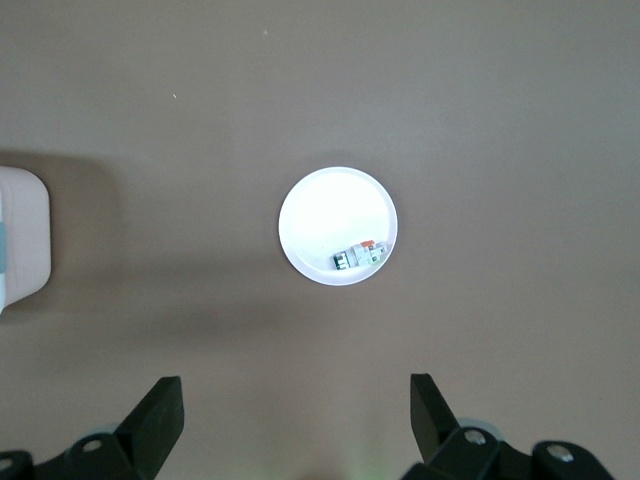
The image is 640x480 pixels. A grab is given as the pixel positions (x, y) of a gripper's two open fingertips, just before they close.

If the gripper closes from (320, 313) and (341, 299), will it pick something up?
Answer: No

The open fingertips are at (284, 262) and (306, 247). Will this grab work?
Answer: Yes

